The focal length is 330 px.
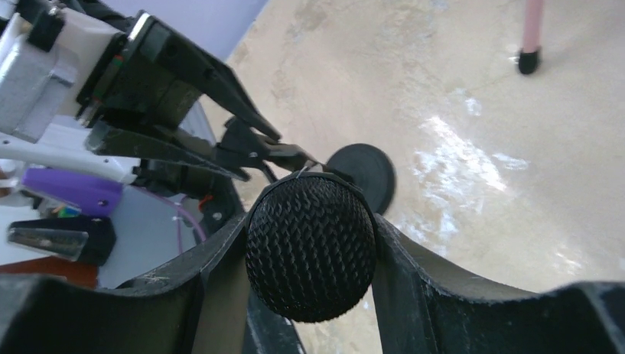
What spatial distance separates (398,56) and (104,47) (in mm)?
353

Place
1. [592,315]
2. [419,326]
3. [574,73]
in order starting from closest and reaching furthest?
[592,315] < [419,326] < [574,73]

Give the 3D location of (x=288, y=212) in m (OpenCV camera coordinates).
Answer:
(-0.008, 0.012, 0.108)

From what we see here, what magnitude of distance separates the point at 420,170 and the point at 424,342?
32.6cm

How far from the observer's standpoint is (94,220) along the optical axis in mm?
846

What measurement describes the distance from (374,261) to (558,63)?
33.2 cm

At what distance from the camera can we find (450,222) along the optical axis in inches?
13.64

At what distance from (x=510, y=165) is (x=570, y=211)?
0.064 metres

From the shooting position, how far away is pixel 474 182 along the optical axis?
0.341 metres

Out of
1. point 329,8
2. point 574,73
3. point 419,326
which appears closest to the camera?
point 419,326

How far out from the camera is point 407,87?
419mm

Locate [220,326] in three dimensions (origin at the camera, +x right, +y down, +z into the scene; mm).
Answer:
(-25, 41, 90)

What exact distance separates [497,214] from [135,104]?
0.326 metres

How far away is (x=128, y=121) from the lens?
8.77 inches

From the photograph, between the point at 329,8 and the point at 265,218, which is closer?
the point at 265,218

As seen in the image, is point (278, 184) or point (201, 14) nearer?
point (278, 184)

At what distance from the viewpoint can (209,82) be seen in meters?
0.227

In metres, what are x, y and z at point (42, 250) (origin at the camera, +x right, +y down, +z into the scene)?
(-0.616, 0.167, 0.751)

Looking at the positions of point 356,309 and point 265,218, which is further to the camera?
point 356,309

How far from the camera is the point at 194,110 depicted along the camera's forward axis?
751mm

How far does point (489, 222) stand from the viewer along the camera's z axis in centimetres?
32.3

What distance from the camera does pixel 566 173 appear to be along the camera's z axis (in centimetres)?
29.3

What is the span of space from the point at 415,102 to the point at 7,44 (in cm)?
37.2
